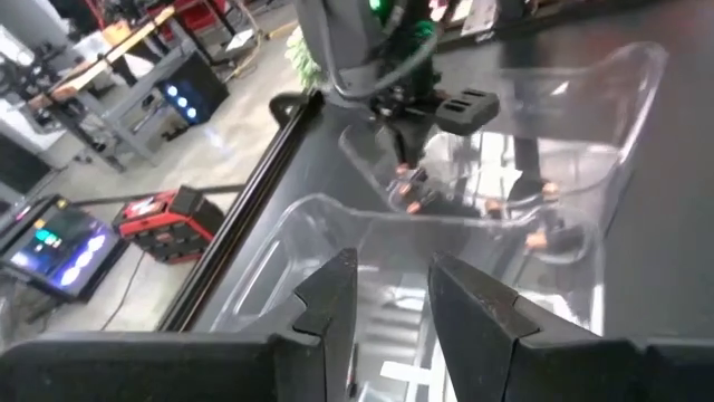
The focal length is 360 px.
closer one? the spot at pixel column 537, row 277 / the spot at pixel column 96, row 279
spot at pixel column 537, row 277
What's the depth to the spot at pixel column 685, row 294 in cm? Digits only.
27.0
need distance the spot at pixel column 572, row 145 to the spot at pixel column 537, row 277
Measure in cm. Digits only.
17.7
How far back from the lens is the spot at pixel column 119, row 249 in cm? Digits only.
218.4
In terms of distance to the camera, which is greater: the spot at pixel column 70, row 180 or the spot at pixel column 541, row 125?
spot at pixel column 70, row 180
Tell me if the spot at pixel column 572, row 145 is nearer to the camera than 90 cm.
Yes.
